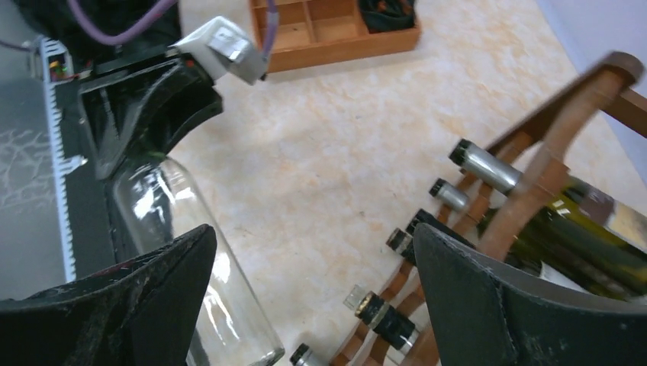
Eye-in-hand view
Query: Looking from the camera, where would a wedge on the wine bottle @ (x=596, y=226) stop it from drifting sideways into the black cap @ (x=457, y=156), left or right?
Result: left
Query: Between the black cap @ (x=457, y=156) and the wine bottle @ (x=596, y=226), which has the smaller pixel column number, counting from the image's left edge: the black cap @ (x=457, y=156) or the wine bottle @ (x=596, y=226)?
Result: the black cap
Query: Which side of the photo, top or bottom, should a crop start from so that the wine bottle @ (x=596, y=226) disappears before the black cap @ (x=457, y=156)?
Result: bottom
Query: If this photo were placed immediately to the right of another photo, would the wine rack @ (x=598, y=91) be closer to the join than to this photo's outer edge?
Result: no
